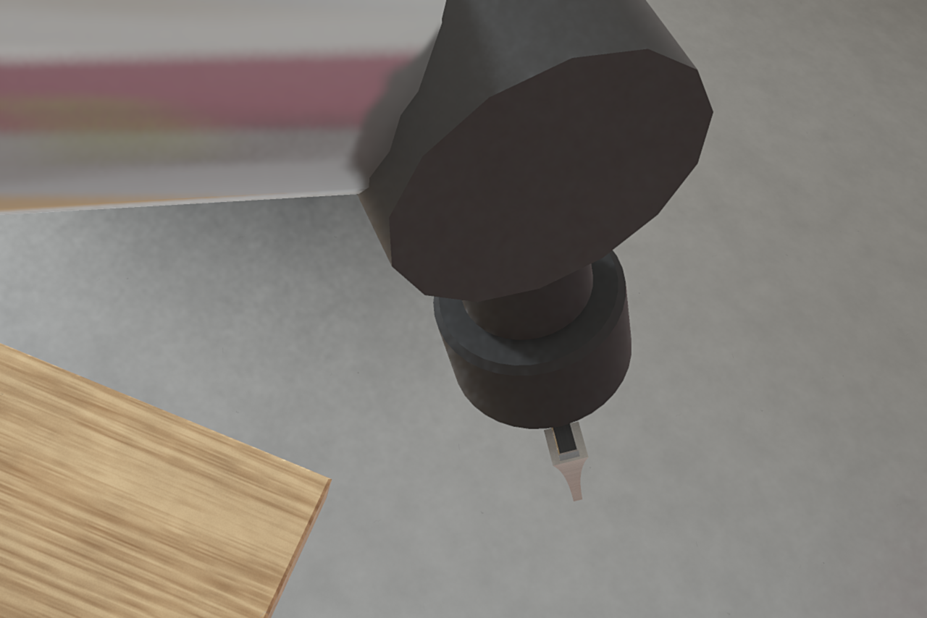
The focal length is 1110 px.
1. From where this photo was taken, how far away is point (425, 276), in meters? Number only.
0.325
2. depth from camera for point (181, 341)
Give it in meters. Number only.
1.651
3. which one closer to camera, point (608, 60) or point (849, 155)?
point (608, 60)
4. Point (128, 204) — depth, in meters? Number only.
0.275
